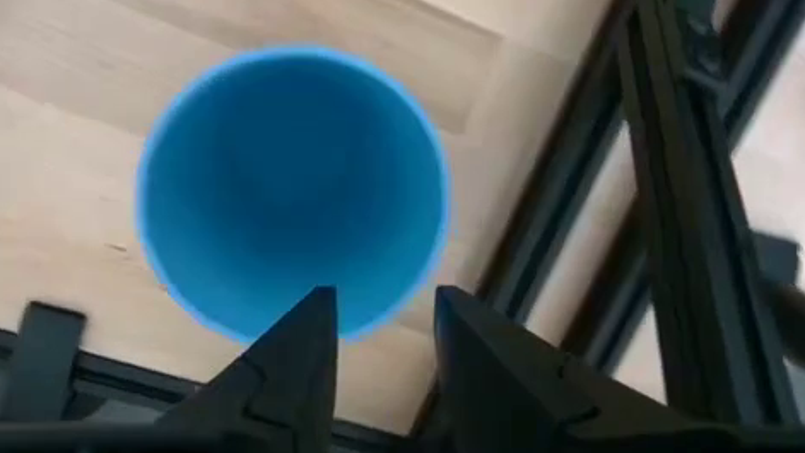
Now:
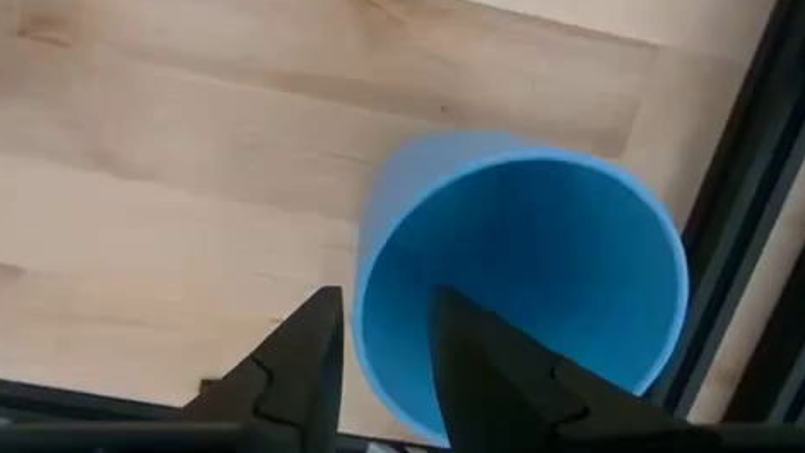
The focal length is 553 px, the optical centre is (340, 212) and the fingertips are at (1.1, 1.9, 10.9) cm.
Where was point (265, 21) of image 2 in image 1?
out of view
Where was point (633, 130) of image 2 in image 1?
[471, 111]
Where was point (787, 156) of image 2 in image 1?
[591, 155]
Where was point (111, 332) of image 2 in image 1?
out of view
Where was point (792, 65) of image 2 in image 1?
[602, 74]
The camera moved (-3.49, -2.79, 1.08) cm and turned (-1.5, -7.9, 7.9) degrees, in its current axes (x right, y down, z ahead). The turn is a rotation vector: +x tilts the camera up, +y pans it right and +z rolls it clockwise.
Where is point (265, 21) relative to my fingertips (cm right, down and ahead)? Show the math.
In image 1: out of view, so can't triangulate
Estimated depth ≈ 20.6 cm
Right of the camera = (x - centre x) * depth / focal length = (265 - 340) * 20.6 / 553 = -2.8 cm
Down from the camera = (y - centre y) * depth / focal length = (21 - 212) * 20.6 / 553 = -7.1 cm
From the fingertips = (right, down, depth) - fingertips = (-2.8, -7.1, 20.6) - (1.1, 1.9, 10.9) = (-3.9, -9.0, 9.7) cm
Between the fingers? no
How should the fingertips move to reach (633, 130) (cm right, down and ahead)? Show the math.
In image 1: (471, 111)
Lens distortion: small
With the camera's turn undone = (471, 111) rotated by (1.5, 7.9, -7.9) degrees = (538, 68)
Parallax in x = 538 - 633 = -95 px
Pixels from centre = 538 - 340 = 198 px
Depth = (focal length * move right - pixels from centre * move ahead) / parallax = (553 * (-3.49) - 198 * 1.08) / (-95) = (-1929.97 - 213.84) / (-95) = -2143.81 / (-95) = 22.6 cm
Right of the camera = (x - centre x) * depth / focal length = (633 - 340) * 22.6 / 553 = 12.0 cm
Down from the camera = (y - centre y) * depth / focal length = (130 - 212) * 22.6 / 553 = -3.4 cm
From the fingertips = (right, down, depth) - fingertips = (12.0, -3.4, 22.6) - (1.1, 1.9, 10.9) = (10.9, -5.3, 11.7) cm
Between the fingers? no
